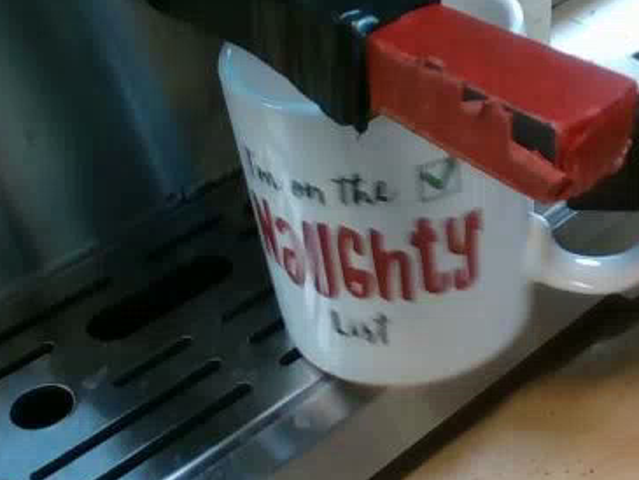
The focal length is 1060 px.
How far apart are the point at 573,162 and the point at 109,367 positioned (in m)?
0.208

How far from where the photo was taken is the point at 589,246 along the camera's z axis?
36.9cm

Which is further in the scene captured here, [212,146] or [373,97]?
[212,146]

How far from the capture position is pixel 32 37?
0.341 metres

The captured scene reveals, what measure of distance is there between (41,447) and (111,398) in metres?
0.025

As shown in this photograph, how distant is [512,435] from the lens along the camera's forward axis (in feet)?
1.205

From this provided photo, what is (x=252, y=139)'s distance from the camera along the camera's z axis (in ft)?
0.868

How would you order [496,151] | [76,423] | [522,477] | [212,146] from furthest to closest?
1. [212,146]
2. [522,477]
3. [76,423]
4. [496,151]

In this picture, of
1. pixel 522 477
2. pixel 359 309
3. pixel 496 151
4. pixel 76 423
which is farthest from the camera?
pixel 522 477

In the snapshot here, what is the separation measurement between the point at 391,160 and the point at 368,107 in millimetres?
48

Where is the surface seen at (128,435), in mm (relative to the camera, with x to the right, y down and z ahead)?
(-56, 58, 313)

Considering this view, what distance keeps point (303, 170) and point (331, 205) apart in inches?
0.45

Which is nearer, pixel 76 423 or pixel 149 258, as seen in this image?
pixel 76 423

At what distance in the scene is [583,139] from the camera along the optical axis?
0.547 ft

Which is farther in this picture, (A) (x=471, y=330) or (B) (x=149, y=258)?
(B) (x=149, y=258)

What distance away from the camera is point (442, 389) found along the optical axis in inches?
13.33

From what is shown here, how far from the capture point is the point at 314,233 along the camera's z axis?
0.272 meters

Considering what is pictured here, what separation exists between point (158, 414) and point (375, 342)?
0.239 feet

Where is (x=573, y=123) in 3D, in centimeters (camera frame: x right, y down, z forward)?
(3.9, -1.8, 16.6)

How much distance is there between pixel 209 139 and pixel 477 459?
0.154m

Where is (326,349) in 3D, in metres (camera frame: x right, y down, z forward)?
(0.002, 0.032, 0.307)

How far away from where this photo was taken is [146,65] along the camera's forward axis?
37.2 cm

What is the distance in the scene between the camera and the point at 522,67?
179 millimetres
